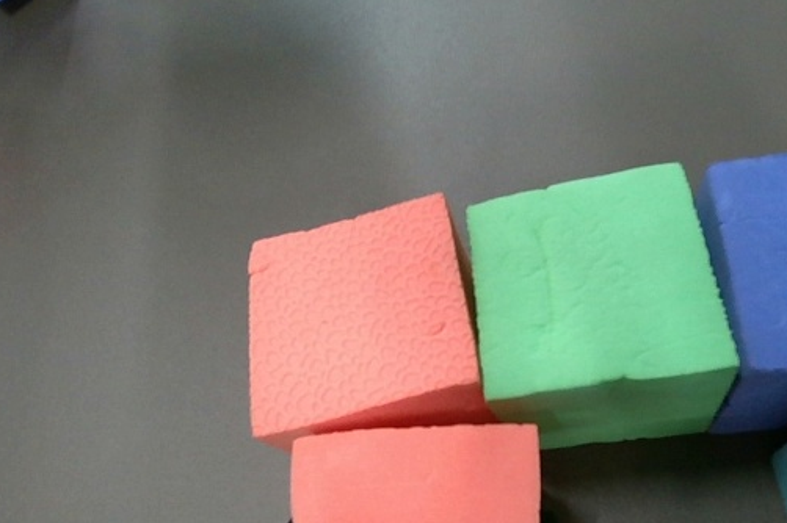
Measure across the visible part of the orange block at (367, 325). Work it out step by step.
True size ≈ 5.9 cm
Edge pixels: (250, 347), (467, 307)
Size in pixels = √((467 - 250)² + (347 - 307)²) = 221 px
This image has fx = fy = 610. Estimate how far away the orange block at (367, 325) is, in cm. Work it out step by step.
Depth = focal length · true size / size in pixels = 610 · 5.9 / 221 = 16.3 cm
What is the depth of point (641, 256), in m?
0.15
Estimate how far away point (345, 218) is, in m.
0.25
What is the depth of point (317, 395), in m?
0.15
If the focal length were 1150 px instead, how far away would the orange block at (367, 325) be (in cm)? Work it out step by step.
Depth = focal length · true size / size in pixels = 1150 · 5.9 / 221 = 30.7 cm
